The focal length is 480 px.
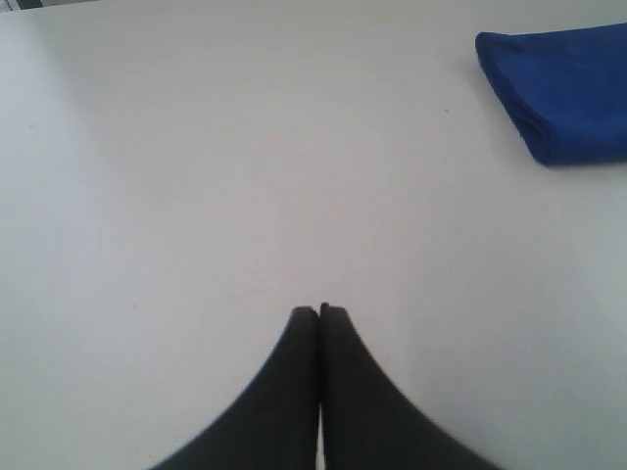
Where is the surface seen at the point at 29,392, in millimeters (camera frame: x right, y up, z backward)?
(-145, -92, -250)

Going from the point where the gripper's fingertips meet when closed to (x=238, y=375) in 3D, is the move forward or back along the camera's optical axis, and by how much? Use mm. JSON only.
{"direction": "forward", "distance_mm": 127}

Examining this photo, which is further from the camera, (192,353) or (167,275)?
(167,275)

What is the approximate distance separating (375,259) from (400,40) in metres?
0.295

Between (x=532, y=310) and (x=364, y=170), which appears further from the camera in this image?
(x=364, y=170)

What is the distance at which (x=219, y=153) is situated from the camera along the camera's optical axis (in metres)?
0.390

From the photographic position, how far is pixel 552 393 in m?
0.226

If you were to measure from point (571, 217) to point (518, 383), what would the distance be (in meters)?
0.124

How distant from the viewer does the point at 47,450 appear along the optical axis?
22.7cm

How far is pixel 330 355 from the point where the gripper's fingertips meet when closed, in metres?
0.030

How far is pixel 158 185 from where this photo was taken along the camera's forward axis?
366 mm

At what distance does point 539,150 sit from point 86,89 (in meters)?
0.423

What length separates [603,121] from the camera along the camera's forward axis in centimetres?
34.4

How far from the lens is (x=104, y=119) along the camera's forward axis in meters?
0.445

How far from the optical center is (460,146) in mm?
367

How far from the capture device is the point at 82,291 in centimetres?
29.6

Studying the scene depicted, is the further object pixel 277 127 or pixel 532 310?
pixel 277 127

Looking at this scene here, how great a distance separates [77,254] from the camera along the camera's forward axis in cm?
32.0

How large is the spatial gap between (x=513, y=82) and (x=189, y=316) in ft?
1.011

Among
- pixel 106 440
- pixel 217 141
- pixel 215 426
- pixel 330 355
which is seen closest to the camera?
pixel 215 426

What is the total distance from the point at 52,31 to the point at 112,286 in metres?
0.463

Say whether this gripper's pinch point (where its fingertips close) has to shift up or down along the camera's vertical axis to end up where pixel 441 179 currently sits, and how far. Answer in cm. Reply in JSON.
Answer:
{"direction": "up", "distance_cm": 5.6}

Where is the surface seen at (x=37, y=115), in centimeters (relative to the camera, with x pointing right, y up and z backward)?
(-26.0, 9.3, -46.3)

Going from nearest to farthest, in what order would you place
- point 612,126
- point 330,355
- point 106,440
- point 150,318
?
point 330,355 < point 106,440 < point 150,318 < point 612,126

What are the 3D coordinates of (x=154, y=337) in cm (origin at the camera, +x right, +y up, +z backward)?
(-8.7, -6.9, -26.8)

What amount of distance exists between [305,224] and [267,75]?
21.4 cm

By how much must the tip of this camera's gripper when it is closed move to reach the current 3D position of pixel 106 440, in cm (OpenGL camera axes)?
(-9.8, -7.5, -10.9)
